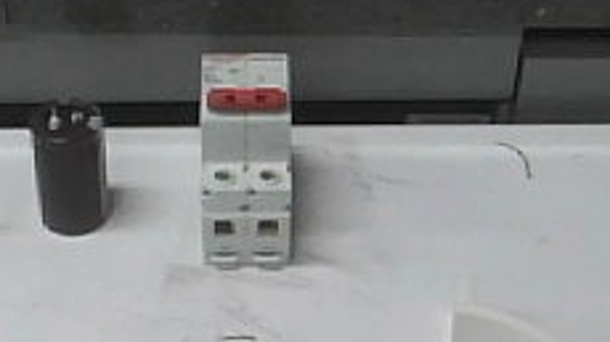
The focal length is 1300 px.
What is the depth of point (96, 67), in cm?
59.7
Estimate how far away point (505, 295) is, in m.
0.519
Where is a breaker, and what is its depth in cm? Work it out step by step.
Pixel: (242, 88)
Endpoints: (244, 53), (248, 262)
Span in the image = sqrt((248 - 244)**2 + (262 - 53)**2) = 209 px
Physical span ~ 8.4 cm
Distance from the camera = focal length * physical span / span in the image = 1300 * 8.4 / 209 = 52.2 cm
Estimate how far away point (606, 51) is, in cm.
58.5
